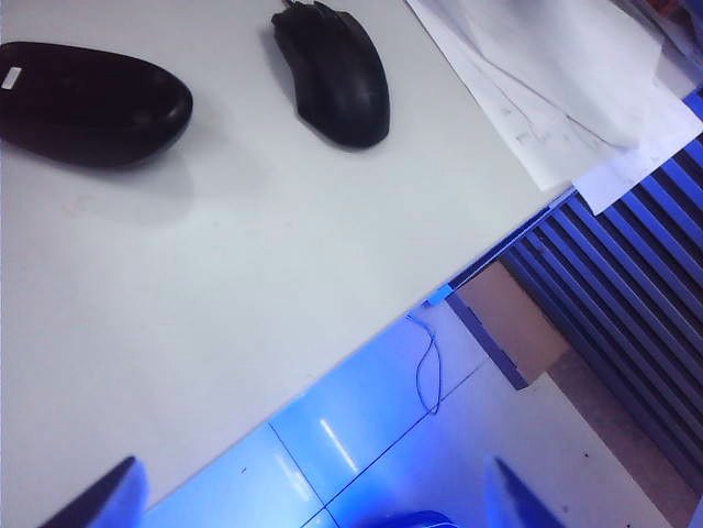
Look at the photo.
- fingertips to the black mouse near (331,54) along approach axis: 11.1 inches
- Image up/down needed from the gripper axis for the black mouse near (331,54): Up
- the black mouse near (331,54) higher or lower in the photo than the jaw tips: Higher
